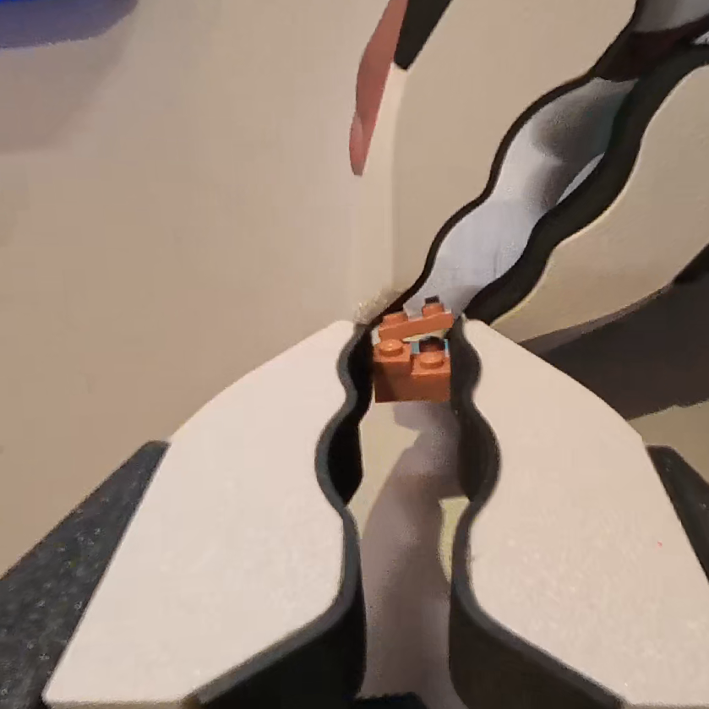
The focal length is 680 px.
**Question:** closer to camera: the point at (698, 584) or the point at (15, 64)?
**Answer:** the point at (698, 584)

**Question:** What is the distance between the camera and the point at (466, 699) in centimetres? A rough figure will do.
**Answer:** 7 centimetres

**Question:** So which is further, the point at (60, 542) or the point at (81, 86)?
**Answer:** the point at (81, 86)

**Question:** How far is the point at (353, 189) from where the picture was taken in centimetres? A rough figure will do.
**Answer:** 22 centimetres

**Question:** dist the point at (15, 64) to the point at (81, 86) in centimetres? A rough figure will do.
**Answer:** 4 centimetres

